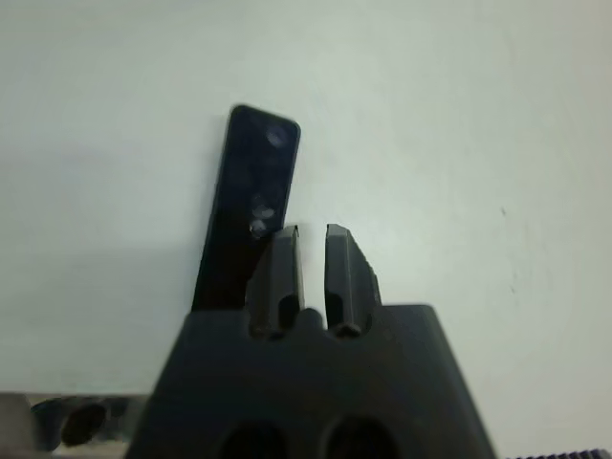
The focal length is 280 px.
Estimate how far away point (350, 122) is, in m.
0.138
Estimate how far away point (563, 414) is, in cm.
19.8
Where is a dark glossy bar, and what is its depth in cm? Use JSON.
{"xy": [247, 205], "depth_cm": 11.5}
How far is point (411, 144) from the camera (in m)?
0.149
